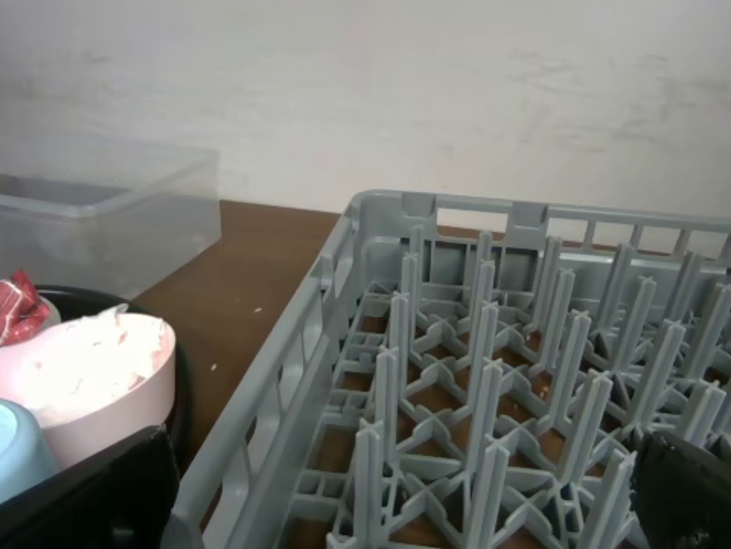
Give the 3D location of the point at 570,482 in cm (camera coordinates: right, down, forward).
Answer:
(11.1, 11.3, 25.9)

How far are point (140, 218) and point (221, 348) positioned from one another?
14.5cm

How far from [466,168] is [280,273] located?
25.4 centimetres

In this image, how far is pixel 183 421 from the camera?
0.317m

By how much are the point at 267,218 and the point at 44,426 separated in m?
0.389

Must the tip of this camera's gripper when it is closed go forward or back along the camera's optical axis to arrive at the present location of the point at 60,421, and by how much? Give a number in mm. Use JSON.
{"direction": "forward", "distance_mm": 163}

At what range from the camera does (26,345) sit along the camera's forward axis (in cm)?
33.4

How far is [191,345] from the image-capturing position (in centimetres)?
39.7

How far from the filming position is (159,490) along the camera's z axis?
92 mm

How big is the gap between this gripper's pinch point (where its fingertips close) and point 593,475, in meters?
0.230

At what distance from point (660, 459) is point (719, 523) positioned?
16 mm

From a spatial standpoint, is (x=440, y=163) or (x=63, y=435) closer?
(x=63, y=435)

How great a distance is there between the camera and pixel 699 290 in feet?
1.158

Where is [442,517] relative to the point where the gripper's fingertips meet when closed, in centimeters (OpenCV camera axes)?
(3.2, 8.9, 15.4)

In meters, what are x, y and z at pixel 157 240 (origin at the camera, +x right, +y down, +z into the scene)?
(-0.191, -0.032, 0.472)

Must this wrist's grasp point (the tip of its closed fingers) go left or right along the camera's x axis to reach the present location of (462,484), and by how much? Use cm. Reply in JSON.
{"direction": "right", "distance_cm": 4.6}

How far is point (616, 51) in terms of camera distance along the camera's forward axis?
0.476m

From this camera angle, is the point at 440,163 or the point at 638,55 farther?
the point at 440,163

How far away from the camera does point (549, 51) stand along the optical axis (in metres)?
0.496

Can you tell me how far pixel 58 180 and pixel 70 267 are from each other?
0.794ft

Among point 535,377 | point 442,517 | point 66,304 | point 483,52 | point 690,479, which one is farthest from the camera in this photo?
point 483,52

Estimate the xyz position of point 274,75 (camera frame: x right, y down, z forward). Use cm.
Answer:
(-10.6, -23.6, 59.5)

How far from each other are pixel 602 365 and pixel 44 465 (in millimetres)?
332

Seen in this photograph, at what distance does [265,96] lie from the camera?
0.611 meters

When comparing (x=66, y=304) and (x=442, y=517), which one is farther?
(x=66, y=304)

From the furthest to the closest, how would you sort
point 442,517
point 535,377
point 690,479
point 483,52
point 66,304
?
point 483,52 > point 66,304 > point 535,377 > point 442,517 > point 690,479

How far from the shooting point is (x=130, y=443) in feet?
0.281
